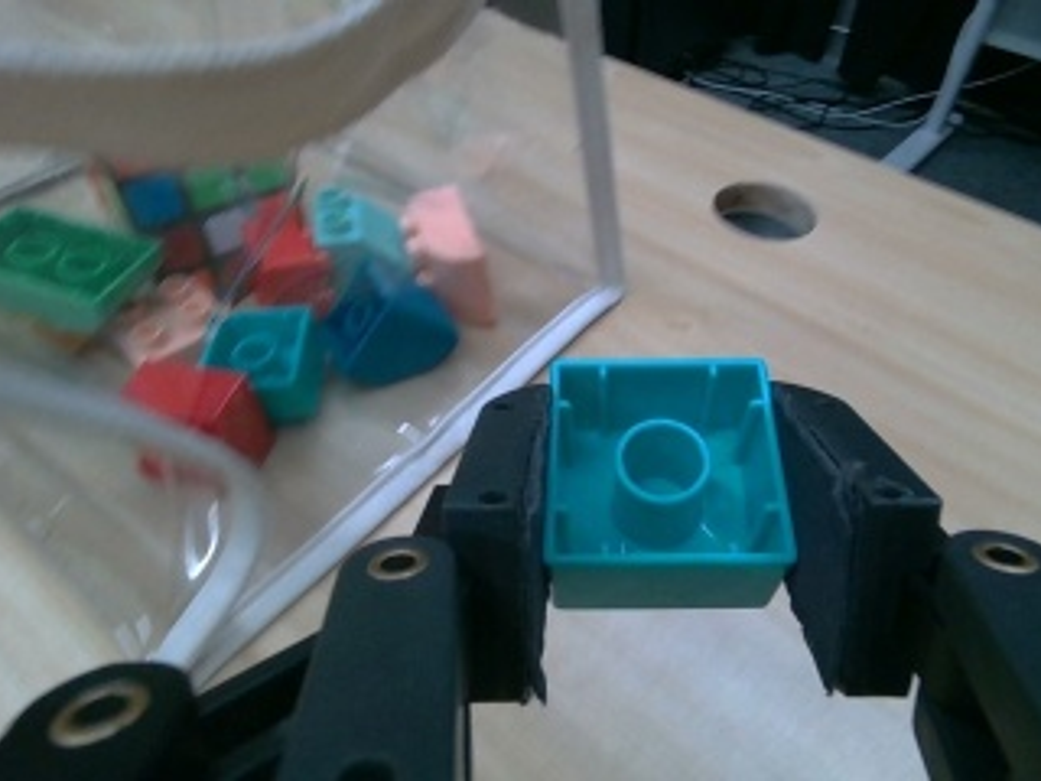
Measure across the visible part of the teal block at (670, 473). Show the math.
Actual span ≈ 3.2 cm
Edge pixels: (670, 362), (670, 606)
Span in the image = 606 - 362 = 244 px
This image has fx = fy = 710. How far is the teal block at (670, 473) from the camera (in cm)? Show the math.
Depth = focal length · actual span / span in the image = 710 · 3.2 / 244 = 9.3 cm
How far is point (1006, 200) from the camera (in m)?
1.581
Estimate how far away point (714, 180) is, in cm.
35.6
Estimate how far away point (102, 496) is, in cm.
21.0
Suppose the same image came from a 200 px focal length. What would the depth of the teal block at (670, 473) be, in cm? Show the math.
Depth = focal length · actual span / span in the image = 200 · 3.2 / 244 = 2.6 cm
